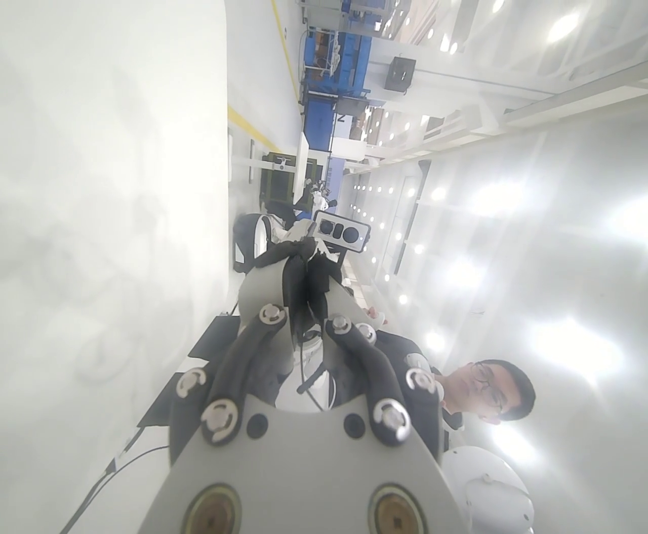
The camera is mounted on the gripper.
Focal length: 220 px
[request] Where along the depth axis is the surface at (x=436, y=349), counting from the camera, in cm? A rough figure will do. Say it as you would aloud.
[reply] Four hundred fifty-one centimetres
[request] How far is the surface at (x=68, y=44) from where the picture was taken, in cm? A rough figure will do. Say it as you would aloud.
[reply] Seventeen centimetres
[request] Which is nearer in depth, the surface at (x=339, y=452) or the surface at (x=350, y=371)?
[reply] The surface at (x=339, y=452)
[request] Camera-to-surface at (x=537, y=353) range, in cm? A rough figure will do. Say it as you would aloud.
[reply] Three hundred seven centimetres
